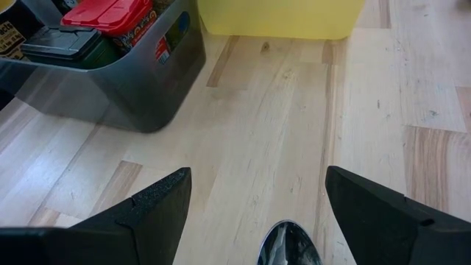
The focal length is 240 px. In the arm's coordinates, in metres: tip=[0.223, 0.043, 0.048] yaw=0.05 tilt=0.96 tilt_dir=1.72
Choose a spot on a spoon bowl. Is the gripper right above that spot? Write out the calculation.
Spoon bowl: pixel (289, 244)
Going straight down, the gripper lands at: (266, 216)
Error right in the image ≈ 0.012 m
Error up in the image ≈ -0.022 m
Image right, in the arm's axes = (cos(yaw), sin(yaw)) = (cos(0.05), sin(0.05)) = (0.999, 0.050)
Image up, in the arm's axes = (-sin(yaw), cos(yaw)) = (-0.050, 0.999)
Move = error right * image right + error up * image up = 0.012 * (0.999, 0.050) + (-0.022) * (-0.050, 0.999) = (0.013, -0.021) m
Goal = tip + move = (0.223, 0.043) + (0.013, -0.021) = (0.236, 0.022) m
Length of the move = sqrt(0.013^2 + (-0.021)^2) = 0.025 m
Lined up (within 0.02 m)? 0.025 >= 0.02, so no
